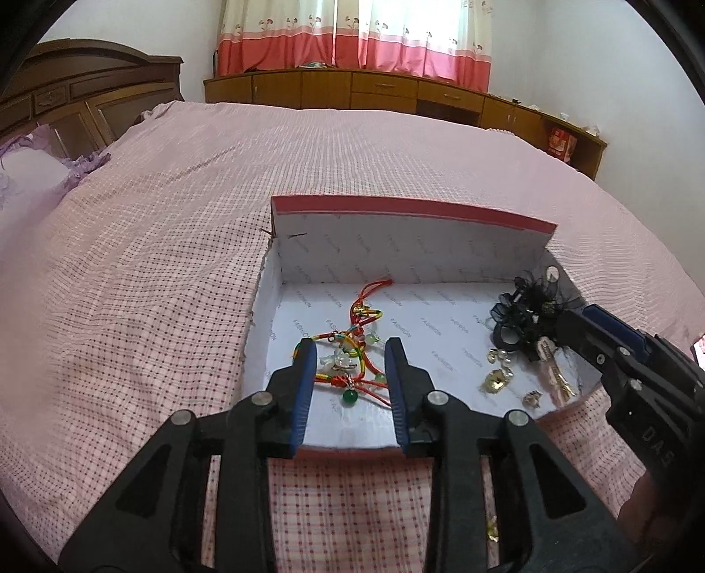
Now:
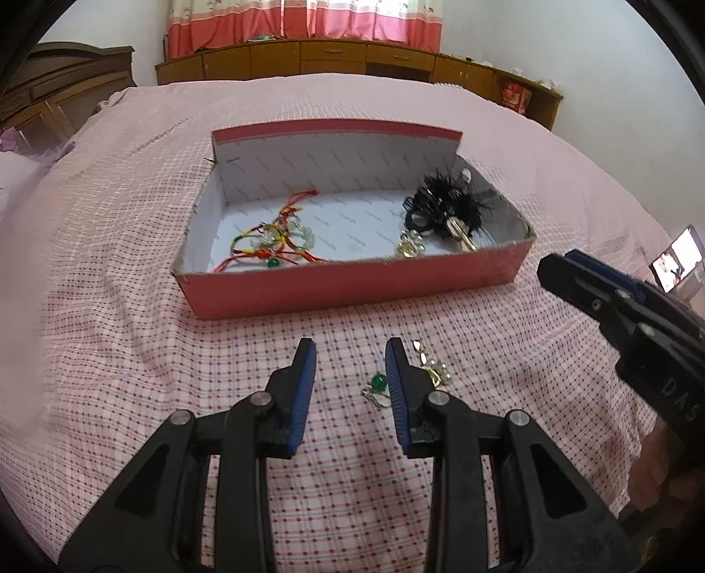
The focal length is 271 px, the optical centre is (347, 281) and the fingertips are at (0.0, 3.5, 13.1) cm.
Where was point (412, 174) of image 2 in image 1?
[498, 267]
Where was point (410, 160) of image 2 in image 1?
[498, 252]
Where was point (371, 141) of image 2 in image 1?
[461, 229]
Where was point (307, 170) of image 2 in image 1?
[384, 256]
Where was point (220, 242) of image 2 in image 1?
[276, 343]
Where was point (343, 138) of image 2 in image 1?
[431, 223]
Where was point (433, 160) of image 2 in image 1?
[522, 253]
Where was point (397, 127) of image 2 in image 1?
[492, 215]
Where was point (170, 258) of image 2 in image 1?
[215, 361]
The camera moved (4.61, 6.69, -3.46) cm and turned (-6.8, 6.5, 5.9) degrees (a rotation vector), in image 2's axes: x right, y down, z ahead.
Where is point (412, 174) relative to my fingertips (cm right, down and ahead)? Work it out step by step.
Same point in image 1: (498, 267)
Lens distortion: too large to triangulate
Depth by eye ≈ 29.6 cm
Right of the camera ≈ 7.6 cm
Down from the camera ≈ -12.7 cm
From the fingertips = (right, down, depth) − fingertips = (7.6, -12.7, 29.6) − (0.0, 3.5, 13.1) = (7.6, -16.2, 16.5) cm
Would closing now pinch that exact spot? no
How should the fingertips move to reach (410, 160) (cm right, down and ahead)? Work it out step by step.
Same point in image 1: (498, 252)
Lens distortion: too large to triangulate
Depth by eye ≈ 28.1 cm
Right of the camera ≈ 7.1 cm
Down from the camera ≈ -13.8 cm
From the fingertips = (right, down, depth) − fingertips = (7.1, -13.8, 28.1) − (0.0, 3.5, 13.1) = (7.1, -17.3, 15.0) cm
Would closing now pinch that exact spot? no
